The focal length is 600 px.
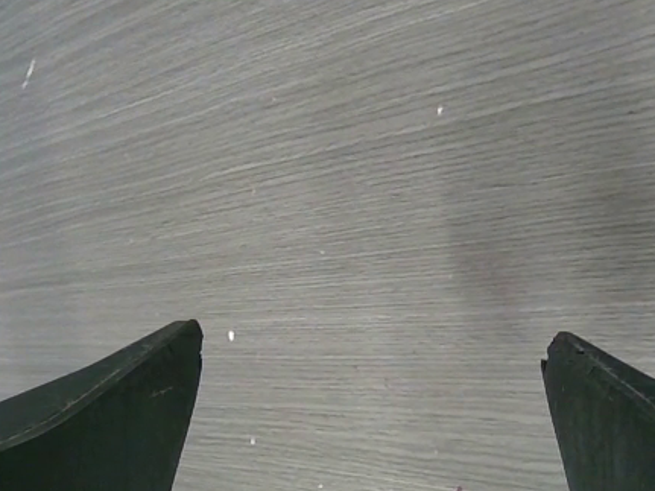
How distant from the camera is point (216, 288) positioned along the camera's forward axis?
34.7 cm

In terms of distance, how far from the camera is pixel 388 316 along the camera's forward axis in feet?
0.929

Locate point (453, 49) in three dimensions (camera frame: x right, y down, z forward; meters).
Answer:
(0.054, -0.084, 0.253)

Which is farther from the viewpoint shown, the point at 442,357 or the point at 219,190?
the point at 219,190

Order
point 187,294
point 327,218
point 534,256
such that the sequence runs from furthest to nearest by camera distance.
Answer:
point 187,294 > point 327,218 > point 534,256

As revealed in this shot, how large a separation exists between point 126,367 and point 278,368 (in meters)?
0.216

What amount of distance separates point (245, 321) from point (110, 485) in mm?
232

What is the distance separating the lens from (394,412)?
286mm

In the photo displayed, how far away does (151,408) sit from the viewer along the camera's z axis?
12.2cm

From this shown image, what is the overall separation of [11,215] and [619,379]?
0.460 metres

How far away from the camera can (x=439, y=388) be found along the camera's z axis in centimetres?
27.1

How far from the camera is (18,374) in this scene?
18.78 inches

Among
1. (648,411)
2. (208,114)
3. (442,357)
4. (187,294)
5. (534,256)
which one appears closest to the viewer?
(648,411)

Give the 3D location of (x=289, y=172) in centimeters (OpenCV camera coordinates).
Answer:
(-1.9, -3.7, 30.9)

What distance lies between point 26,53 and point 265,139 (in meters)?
0.220

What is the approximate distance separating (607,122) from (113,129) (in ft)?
0.954

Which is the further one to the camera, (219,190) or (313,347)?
(219,190)

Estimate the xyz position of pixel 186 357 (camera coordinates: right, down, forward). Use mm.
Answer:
(-33, 27, 143)

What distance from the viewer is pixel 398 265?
27.7cm

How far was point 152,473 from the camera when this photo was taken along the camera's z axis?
122mm

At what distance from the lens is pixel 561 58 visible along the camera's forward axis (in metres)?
0.228

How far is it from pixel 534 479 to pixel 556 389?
140 mm

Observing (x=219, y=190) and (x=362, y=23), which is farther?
(x=219, y=190)
